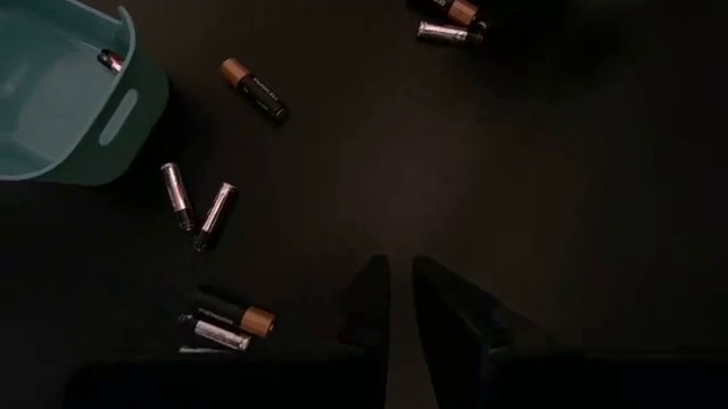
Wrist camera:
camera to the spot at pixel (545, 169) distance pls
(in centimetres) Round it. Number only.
25
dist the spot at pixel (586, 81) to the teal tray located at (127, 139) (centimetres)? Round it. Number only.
30
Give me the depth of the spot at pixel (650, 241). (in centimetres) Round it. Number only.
24
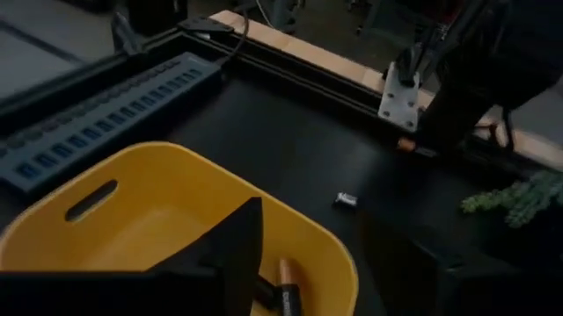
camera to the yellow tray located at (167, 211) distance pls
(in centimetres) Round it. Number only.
21
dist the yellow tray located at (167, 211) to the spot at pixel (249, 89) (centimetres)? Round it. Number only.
20
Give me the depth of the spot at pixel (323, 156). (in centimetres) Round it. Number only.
30
